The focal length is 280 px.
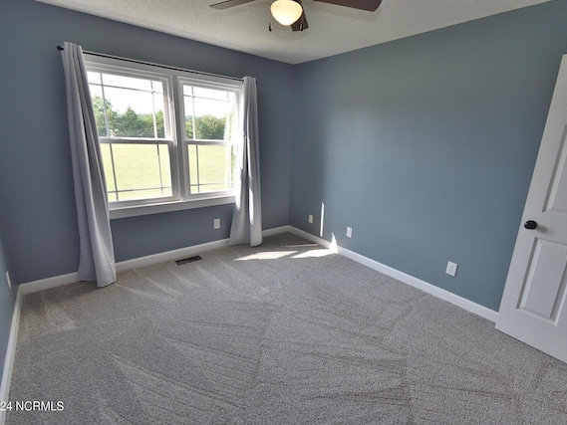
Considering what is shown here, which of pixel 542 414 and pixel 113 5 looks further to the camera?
pixel 113 5

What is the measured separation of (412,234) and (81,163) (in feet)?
10.3

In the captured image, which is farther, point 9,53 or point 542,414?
point 9,53

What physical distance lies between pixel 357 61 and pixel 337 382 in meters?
3.07

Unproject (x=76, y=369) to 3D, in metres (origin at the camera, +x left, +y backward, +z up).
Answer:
(1.28, -1.77, -0.98)

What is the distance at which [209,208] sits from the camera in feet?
11.5

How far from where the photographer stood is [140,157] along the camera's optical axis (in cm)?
293

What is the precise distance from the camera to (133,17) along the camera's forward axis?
2461mm

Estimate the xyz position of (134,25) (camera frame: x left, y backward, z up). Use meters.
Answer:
(1.38, -2.64, 1.74)

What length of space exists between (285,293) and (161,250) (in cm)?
157

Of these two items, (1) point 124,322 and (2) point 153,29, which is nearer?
(1) point 124,322

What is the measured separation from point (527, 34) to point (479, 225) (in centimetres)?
142

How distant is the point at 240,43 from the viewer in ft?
9.92

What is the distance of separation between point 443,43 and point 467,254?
1.84 m

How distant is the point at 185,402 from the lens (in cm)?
157

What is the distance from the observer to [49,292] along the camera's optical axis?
8.53ft

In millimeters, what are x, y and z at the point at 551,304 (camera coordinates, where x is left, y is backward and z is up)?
(-1912, -1892, -653)

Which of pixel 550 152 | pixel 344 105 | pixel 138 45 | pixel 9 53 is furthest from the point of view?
pixel 344 105

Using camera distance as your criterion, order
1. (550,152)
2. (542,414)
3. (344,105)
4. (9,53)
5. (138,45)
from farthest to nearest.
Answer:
(344,105) → (138,45) → (9,53) → (550,152) → (542,414)

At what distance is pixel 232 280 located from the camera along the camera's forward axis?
2.89 meters

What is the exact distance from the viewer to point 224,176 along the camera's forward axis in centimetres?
360

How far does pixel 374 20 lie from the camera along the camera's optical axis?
2.24m

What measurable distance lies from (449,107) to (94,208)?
129 inches
